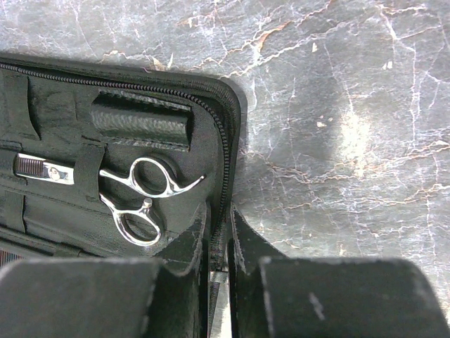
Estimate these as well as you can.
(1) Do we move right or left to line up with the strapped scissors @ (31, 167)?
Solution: Left.
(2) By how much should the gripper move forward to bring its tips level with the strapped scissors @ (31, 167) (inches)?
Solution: 1.4 inches.
